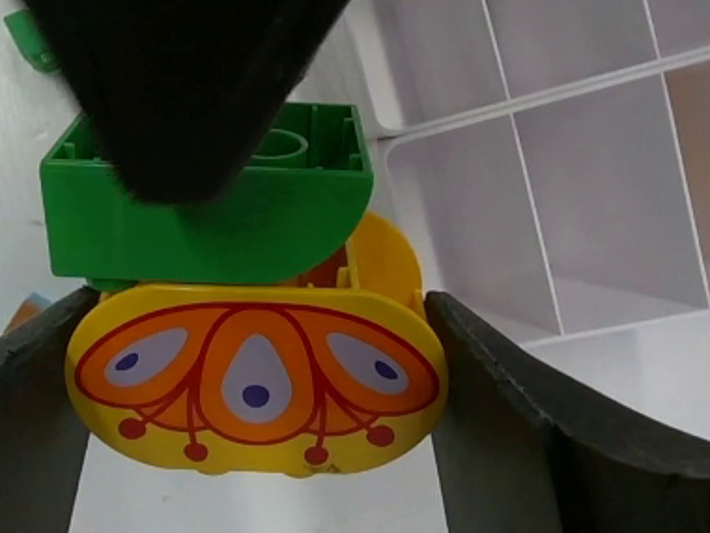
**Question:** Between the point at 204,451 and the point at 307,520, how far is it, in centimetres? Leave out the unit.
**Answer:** 27.0

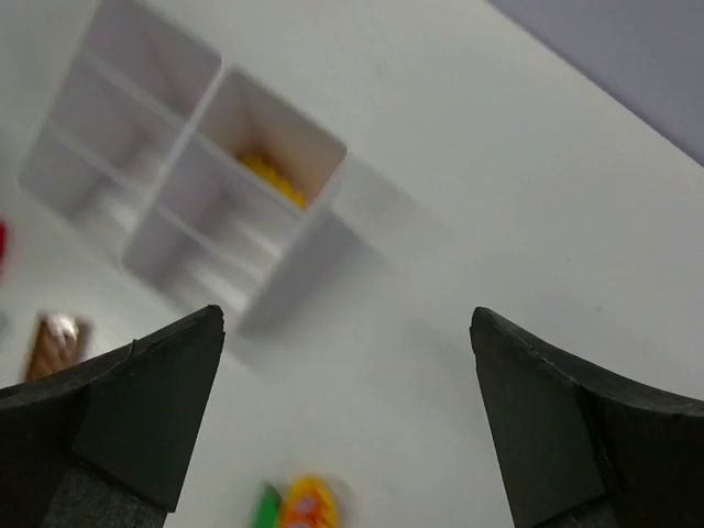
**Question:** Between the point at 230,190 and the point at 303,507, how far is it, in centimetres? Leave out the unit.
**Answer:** 25.3

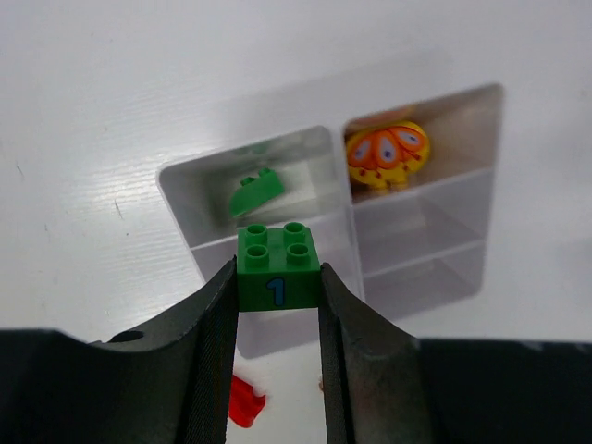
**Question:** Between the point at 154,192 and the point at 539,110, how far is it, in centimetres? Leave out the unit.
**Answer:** 35.7

